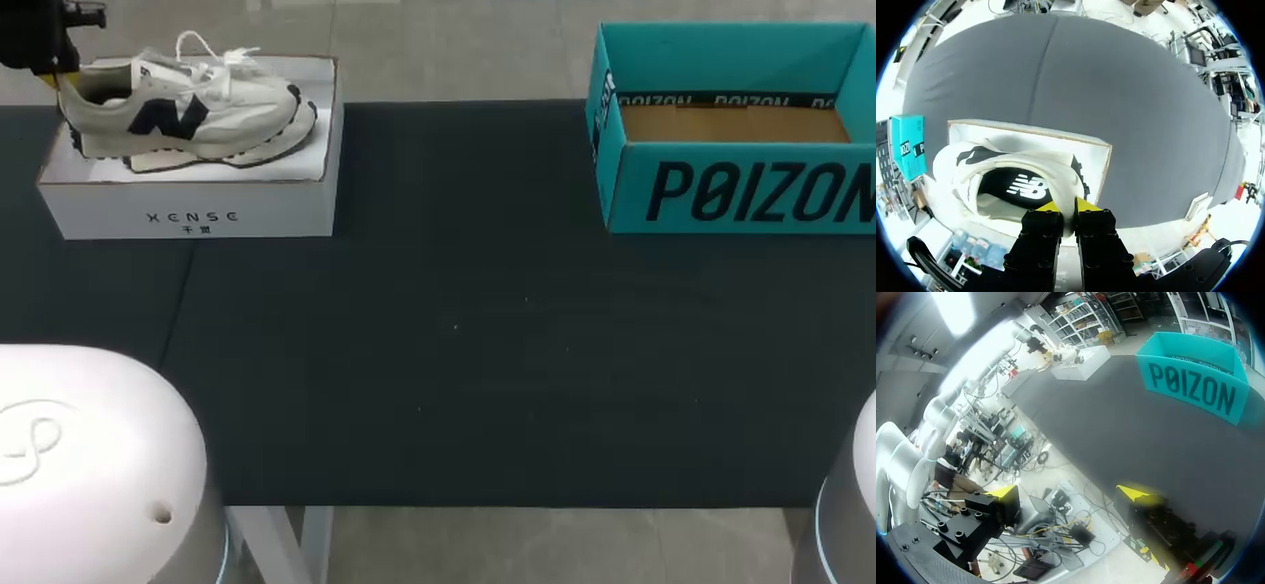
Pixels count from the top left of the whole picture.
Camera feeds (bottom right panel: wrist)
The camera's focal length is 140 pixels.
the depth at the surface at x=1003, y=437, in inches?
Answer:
Close to 95.3 inches.
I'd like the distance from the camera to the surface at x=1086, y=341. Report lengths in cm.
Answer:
Looks like 273.8 centimeters.
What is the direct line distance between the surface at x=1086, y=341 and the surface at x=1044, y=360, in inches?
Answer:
Approximately 91.8 inches.
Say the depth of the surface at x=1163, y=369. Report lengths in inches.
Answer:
It's 12.1 inches away.
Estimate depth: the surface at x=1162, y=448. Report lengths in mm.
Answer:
The depth is 312 millimeters.
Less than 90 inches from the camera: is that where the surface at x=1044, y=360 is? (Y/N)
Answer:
N.
